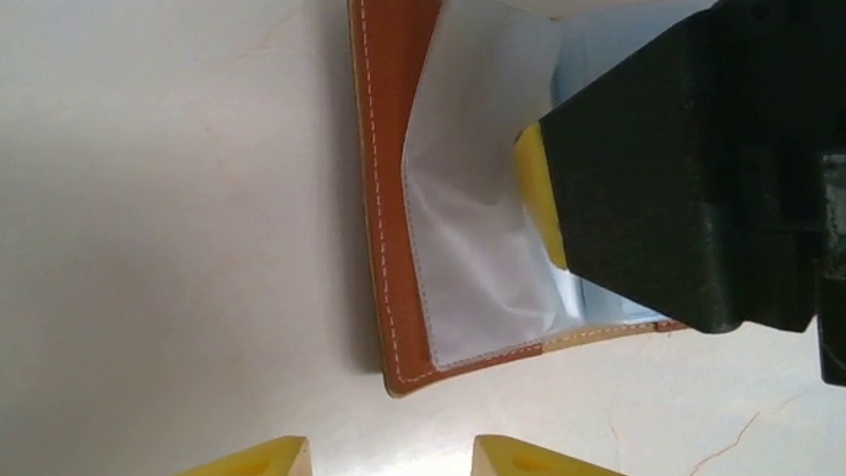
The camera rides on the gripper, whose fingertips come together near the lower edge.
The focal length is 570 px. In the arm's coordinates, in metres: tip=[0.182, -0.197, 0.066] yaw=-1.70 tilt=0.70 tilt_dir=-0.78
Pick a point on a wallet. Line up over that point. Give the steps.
Wallet: at (396, 12)
Where the gripper would land: (294, 411)
Gap right in the image ≈ 0.022 m
Gap up in the image ≈ 0.101 m
Image right, in the arm's axes = (cos(yaw), sin(yaw)) = (cos(-1.70), sin(-1.70)) = (-0.129, -0.992)
Image up, in the arm's axes = (-sin(yaw), cos(yaw)) = (0.992, -0.129)
Move = gap right × image right + gap up × image up = 0.022 × (-0.129, -0.992) + 0.101 × (0.992, -0.129) = (0.097, -0.035) m
Goal = tip + move = (0.182, -0.197) + (0.097, -0.035) = (0.279, -0.232) m
Length of the move = √(0.097² + (-0.035)²) = 0.103 m
Lined up already (within 0.02 m)? 0.103 ≥ 0.02, so no
